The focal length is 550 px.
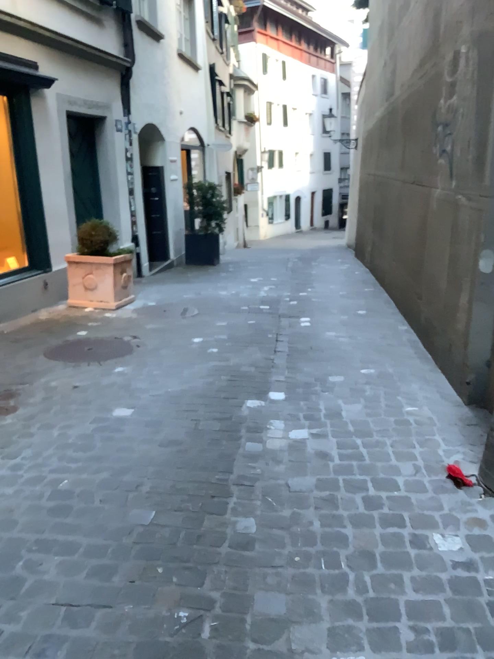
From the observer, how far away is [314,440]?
108 inches

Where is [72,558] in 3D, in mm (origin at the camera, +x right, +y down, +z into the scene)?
(-587, 797, 1854)

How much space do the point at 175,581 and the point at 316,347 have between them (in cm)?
275

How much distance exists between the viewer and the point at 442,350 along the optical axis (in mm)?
3383

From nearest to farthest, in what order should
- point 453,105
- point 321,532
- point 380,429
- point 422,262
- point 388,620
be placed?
1. point 388,620
2. point 321,532
3. point 380,429
4. point 453,105
5. point 422,262

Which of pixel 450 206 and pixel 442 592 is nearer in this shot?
pixel 442 592

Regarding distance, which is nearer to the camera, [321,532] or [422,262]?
[321,532]

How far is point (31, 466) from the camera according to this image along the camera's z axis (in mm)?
2480

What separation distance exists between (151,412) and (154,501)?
0.95 meters

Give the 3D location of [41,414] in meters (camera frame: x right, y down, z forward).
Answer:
(-1.14, 0.51, 3.07)

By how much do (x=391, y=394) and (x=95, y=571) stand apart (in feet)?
6.69

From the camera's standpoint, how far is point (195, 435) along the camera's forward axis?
282 cm

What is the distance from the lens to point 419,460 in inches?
97.0

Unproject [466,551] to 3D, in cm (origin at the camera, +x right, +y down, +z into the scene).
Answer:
(75, 78, 187)

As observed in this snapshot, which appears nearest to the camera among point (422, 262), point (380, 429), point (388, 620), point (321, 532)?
point (388, 620)

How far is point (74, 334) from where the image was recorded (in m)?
4.73

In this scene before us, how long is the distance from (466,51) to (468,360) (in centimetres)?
170

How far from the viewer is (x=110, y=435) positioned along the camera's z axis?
9.20 ft

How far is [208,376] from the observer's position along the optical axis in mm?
3709

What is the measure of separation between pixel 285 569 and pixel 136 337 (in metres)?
3.11

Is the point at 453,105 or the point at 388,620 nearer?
the point at 388,620

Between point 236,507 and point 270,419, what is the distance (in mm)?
876

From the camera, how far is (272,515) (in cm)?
213
